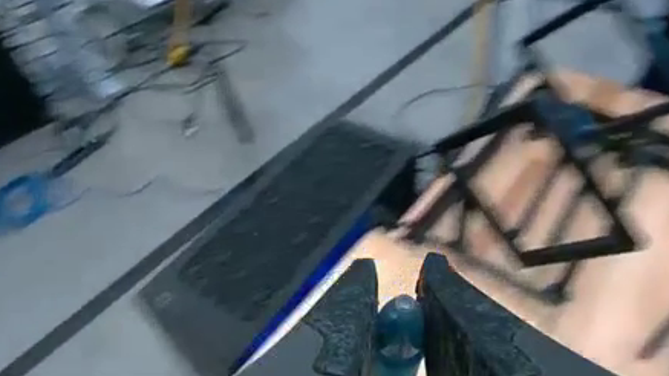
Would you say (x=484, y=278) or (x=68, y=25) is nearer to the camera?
(x=484, y=278)

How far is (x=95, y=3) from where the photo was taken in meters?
2.673

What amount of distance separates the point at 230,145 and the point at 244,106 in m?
0.270

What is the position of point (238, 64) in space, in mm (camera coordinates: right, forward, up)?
(-468, 2454, 602)

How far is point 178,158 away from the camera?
2005 millimetres

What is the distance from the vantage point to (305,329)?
72mm

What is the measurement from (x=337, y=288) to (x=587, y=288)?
2.052 ft

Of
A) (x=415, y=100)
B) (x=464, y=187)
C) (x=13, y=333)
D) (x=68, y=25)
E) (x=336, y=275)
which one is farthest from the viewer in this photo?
(x=68, y=25)

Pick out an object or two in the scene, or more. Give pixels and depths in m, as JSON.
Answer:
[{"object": "blue pen", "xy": [395, 353], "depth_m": 0.101}]

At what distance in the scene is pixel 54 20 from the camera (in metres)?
2.288

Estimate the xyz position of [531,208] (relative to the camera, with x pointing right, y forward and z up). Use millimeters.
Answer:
(262, 644, -27)

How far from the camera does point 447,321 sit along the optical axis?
8.0cm

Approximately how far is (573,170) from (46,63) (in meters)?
2.484

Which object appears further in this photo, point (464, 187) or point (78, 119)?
point (78, 119)

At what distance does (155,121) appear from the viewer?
86.50 inches

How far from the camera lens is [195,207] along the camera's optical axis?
71.08 inches

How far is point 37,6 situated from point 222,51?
2.667 feet

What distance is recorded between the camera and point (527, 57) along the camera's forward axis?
72.7 cm
